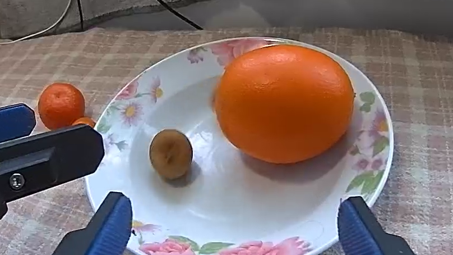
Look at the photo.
Operator: Before I do anything, I need to know how wide the big orange at pixel (284, 101) is. Reply in plain English.
Robot: Side to side, the width of the big orange at pixel (284, 101) is about 75 millimeters.
Operator: What gripper opening do I need for the brown fruit at pixel (169, 149)? Reply in plain English.
Robot: The real width of the brown fruit at pixel (169, 149) is roughly 25 millimeters.
Operator: Length of the straight line joining the white floral plate at pixel (244, 217) and the brown fruit at pixel (169, 149)? Reply in plain English.
Robot: The direct distance between the white floral plate at pixel (244, 217) and the brown fruit at pixel (169, 149) works out to 57 millimeters.
Operator: Compute the depth of the white floral plate in camera coordinates. Reply in plain English.
Robot: Relative to the camera, the white floral plate sits at a depth of 180 millimeters.
